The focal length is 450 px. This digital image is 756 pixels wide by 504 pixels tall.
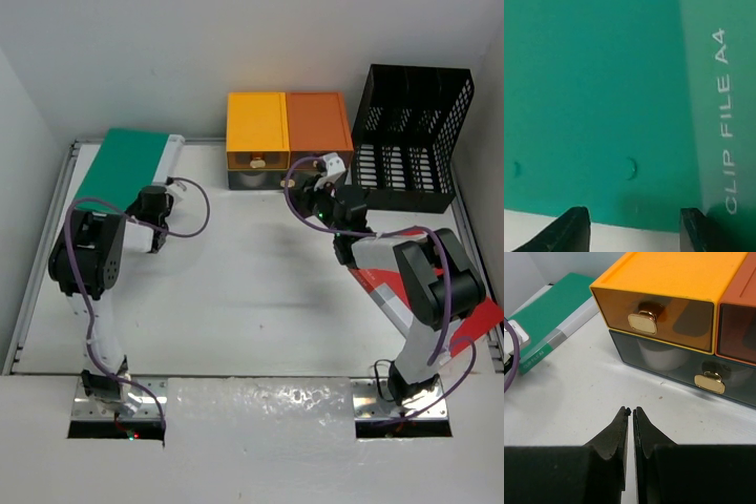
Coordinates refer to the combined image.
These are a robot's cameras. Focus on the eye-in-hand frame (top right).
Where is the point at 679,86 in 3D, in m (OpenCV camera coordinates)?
(0.015, -0.012, 0.141)

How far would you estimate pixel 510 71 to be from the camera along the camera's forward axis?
0.23 meters

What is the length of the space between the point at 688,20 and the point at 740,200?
2.11 inches

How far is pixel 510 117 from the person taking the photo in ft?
0.78

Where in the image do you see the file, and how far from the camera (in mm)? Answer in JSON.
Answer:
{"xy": [580, 57], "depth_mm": 182}

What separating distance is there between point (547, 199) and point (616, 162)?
0.193ft

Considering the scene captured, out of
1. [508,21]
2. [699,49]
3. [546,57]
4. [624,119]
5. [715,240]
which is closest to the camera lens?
[715,240]

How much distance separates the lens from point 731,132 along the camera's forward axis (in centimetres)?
11.9

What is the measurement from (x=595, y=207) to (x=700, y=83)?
7.7 centimetres

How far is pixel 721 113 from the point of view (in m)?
0.12

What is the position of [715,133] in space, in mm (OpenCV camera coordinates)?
(24, 2, 125)

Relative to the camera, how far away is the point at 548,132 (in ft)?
0.68

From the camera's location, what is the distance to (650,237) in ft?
0.58

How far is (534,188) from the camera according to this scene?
0.722 feet

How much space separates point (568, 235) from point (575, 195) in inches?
3.04

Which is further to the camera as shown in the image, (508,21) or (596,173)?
(508,21)

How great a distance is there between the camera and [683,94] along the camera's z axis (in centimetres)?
13.9

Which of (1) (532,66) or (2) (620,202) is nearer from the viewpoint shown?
(2) (620,202)
